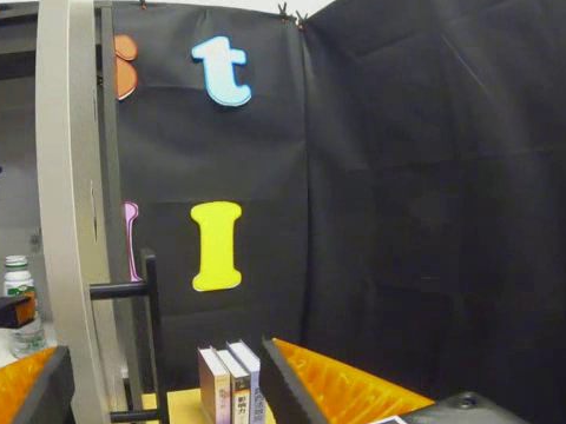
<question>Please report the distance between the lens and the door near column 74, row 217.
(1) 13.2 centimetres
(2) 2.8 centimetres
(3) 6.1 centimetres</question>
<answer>1</answer>
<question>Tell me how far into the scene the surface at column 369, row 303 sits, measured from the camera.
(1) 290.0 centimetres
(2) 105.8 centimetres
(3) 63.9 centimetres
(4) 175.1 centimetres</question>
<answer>2</answer>
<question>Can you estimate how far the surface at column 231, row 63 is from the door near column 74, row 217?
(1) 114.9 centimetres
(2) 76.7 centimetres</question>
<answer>1</answer>
